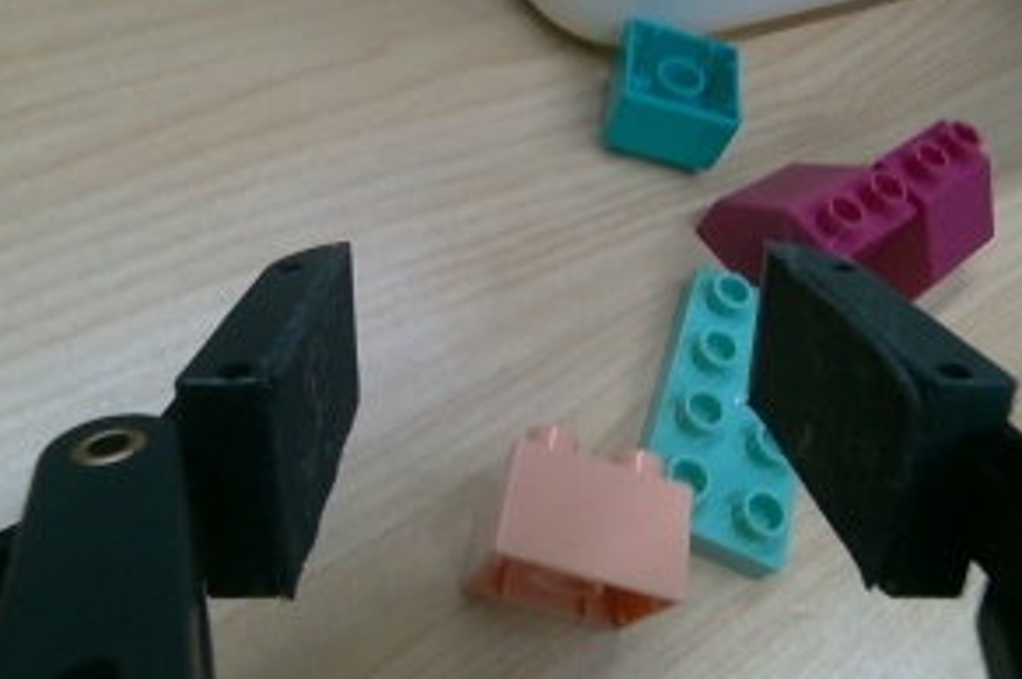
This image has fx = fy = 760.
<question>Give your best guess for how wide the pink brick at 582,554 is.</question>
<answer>Maybe 3.1 cm.</answer>
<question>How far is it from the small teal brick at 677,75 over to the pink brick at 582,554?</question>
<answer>That's roughly 13.6 cm.</answer>
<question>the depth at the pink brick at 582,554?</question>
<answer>Maybe 11.7 cm.</answer>
